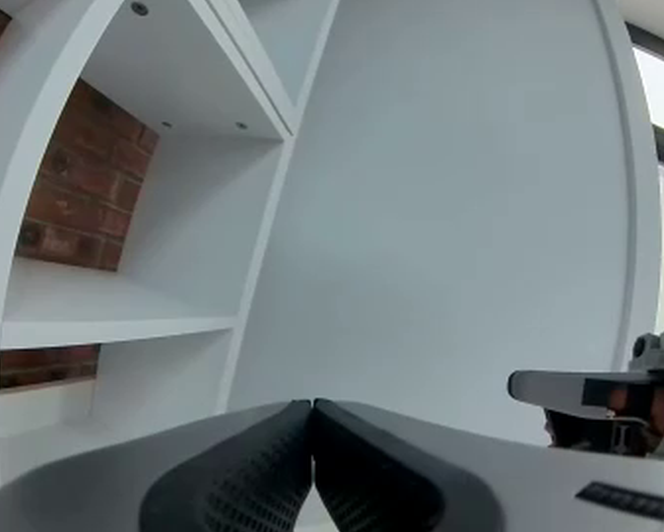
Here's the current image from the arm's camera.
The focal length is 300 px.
Can you estimate how far the surface at (188, 383) is from the surface at (440, 16)? Reply in plain English.
Estimated: 1.089 meters.
Can you estimate how far the surface at (95, 113) is from the surface at (462, 198)? Reply in plain English.
Estimated: 0.738 meters.
Can you estimate how far the surface at (531, 349) is from the surface at (462, 196)? Reply in plain English.
Estimated: 0.373 meters.
How far is the surface at (95, 113) from me, looking through this camera? Reply in plain English.
About 0.357 meters from the camera.
Of the two, the surface at (247, 36) and the surface at (462, 198), which one is farther back? Reply in plain English.
The more distant is the surface at (462, 198).
I want to know how far the surface at (440, 16) is from the camera. Reply in plain English.
0.700 meters, roughly.
How far does the surface at (531, 349) lie from the point of view of this shot? Reply in plain English.
I'd say 0.584 meters.
